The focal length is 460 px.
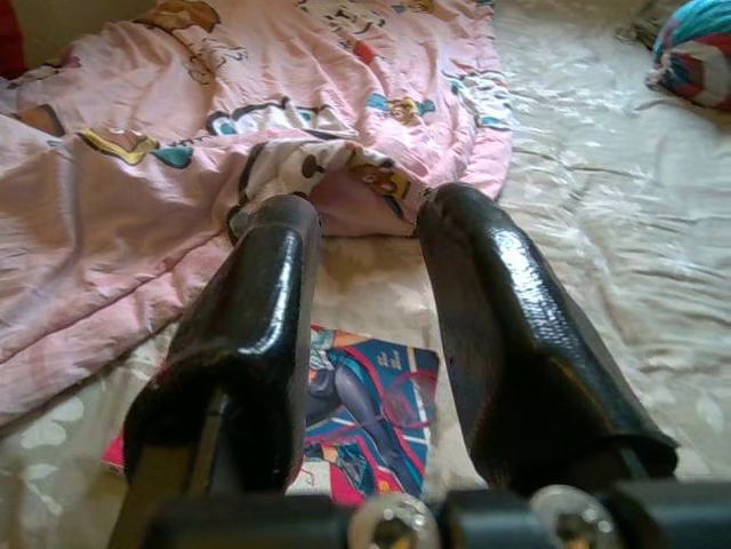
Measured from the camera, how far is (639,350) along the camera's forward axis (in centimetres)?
41.0

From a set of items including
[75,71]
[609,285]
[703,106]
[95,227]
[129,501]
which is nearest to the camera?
[129,501]

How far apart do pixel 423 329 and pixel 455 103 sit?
0.42m

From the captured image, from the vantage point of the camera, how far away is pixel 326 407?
0.32 m

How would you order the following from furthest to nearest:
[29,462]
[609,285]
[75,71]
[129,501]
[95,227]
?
[75,71]
[609,285]
[95,227]
[29,462]
[129,501]

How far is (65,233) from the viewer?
1.209ft

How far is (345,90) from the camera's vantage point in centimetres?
65.3

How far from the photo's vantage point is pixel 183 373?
0.07 m

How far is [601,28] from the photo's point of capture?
1.04 metres

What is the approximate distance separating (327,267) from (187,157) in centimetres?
15.7

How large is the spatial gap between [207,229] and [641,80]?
0.87 metres

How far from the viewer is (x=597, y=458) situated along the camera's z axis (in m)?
0.07

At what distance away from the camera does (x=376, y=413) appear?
32.3 cm

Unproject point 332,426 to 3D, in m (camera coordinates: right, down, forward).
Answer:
(-0.020, 0.106, 0.312)

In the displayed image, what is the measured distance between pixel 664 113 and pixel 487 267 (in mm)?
901

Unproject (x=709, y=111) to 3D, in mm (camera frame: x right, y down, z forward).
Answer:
(605, -274, 792)

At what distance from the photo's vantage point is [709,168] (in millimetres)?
662

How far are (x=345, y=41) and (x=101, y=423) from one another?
2.308 feet

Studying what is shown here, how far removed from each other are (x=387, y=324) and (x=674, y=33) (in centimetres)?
80.9

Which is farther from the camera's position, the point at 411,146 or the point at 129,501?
the point at 411,146

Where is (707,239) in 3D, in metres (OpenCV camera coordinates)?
(0.412, -0.035, 0.542)

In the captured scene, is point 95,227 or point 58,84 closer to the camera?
point 95,227
